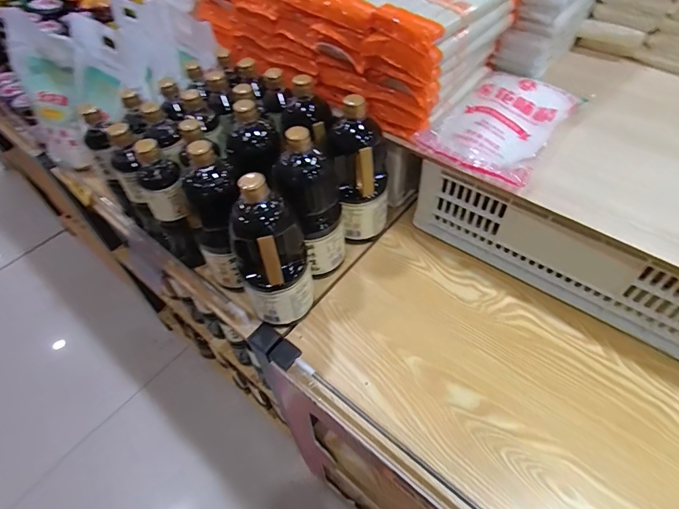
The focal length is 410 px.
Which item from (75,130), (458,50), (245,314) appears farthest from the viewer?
(75,130)

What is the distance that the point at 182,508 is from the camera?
1.355m

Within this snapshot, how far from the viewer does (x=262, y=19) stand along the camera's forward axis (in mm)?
742

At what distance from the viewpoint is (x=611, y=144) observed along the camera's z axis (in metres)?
0.652

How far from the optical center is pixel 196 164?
57.1 cm

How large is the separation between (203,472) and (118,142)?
1202 mm

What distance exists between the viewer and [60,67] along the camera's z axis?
862mm

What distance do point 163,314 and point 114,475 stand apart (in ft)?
1.828

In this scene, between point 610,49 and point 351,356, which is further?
point 610,49

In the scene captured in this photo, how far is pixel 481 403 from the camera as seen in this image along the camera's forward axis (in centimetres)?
61.7

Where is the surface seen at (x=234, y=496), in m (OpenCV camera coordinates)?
(-0.342, 0.781, 1.364)

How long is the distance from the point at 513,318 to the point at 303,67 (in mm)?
583

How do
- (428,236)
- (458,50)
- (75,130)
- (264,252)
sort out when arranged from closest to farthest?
(264,252)
(458,50)
(428,236)
(75,130)

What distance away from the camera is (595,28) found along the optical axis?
0.823 meters

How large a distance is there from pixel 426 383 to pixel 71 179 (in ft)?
3.007

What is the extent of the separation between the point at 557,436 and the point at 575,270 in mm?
251

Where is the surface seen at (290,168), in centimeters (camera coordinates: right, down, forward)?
(-7.6, -13.2, 62.0)

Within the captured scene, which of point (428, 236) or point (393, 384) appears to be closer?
point (393, 384)

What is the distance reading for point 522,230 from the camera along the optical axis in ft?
2.219

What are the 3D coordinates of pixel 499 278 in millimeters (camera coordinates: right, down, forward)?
(291, 41, 750)

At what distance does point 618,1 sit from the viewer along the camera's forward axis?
30.75 inches

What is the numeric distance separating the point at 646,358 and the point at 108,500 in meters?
1.600

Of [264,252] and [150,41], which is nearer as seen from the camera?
[264,252]
